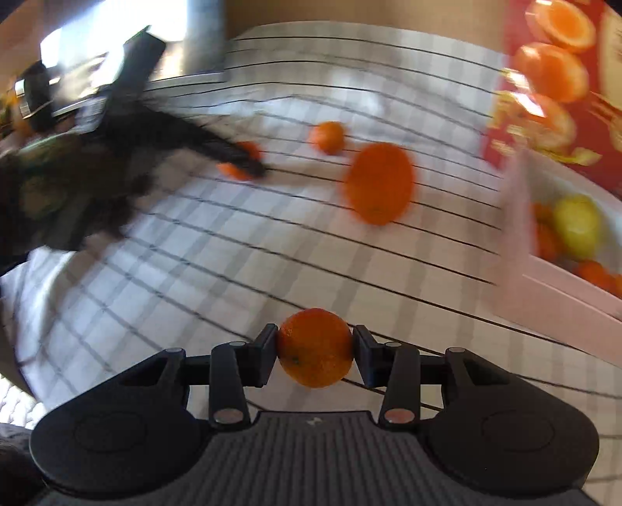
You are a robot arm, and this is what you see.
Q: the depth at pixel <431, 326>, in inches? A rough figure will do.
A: 8 inches
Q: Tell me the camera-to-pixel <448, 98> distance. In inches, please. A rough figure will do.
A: 14 inches
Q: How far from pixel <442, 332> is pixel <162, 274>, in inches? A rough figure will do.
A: 9 inches
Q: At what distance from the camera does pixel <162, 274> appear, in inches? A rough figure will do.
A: 9 inches
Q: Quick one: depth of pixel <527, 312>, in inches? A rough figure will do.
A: 7 inches
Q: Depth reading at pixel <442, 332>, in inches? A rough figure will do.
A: 8 inches
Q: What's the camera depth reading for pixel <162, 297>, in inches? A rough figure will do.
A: 9 inches
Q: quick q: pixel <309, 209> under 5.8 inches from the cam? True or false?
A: false
